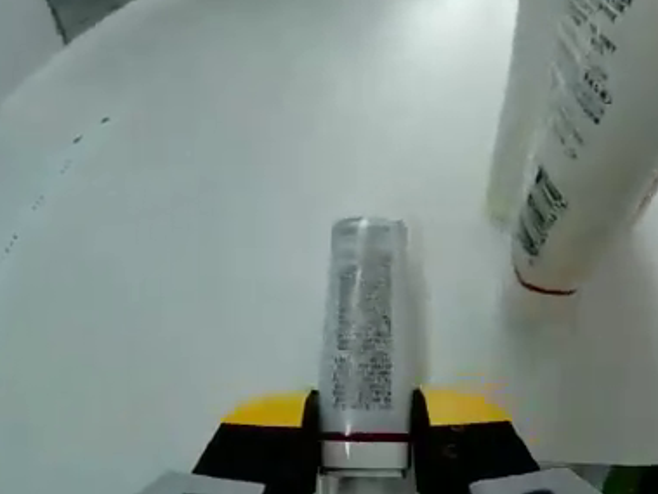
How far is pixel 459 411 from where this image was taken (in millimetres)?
88

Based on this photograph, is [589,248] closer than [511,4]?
Yes

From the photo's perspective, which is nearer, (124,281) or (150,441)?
(150,441)

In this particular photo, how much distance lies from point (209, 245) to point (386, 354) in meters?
0.110

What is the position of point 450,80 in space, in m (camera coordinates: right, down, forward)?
(0.089, -0.123, 0.241)

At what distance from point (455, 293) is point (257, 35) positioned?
34.2 cm

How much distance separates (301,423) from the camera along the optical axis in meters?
0.088

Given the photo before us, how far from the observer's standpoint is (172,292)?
0.167 metres

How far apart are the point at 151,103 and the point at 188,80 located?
0.041m

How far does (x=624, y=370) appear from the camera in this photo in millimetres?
110

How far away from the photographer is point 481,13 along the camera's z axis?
329 millimetres

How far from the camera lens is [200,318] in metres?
0.156

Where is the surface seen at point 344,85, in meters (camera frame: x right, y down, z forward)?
(0.010, -0.118, 0.251)

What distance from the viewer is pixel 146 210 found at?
0.203 metres

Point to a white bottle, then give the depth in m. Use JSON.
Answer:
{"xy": [533, 68], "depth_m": 0.096}

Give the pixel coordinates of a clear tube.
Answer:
[367,328]

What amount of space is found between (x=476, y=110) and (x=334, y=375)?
0.633 ft

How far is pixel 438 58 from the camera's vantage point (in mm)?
263

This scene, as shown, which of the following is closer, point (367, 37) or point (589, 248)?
point (589, 248)

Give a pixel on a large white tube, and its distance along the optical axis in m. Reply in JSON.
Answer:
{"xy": [639, 33], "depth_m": 0.037}

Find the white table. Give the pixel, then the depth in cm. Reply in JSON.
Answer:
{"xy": [162, 241], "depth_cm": 18.6}
